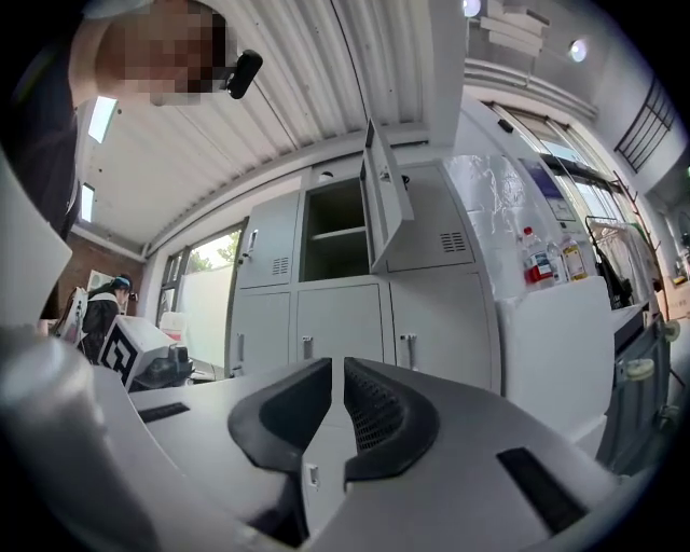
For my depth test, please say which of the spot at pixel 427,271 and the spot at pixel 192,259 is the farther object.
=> the spot at pixel 192,259
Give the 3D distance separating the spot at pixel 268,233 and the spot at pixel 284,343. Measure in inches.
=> 17.9 inches
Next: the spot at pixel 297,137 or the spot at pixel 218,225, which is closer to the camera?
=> the spot at pixel 297,137
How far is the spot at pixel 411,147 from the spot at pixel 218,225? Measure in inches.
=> 99.5 inches
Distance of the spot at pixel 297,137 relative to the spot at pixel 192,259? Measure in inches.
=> 100.8 inches
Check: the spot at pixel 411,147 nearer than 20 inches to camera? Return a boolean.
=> false
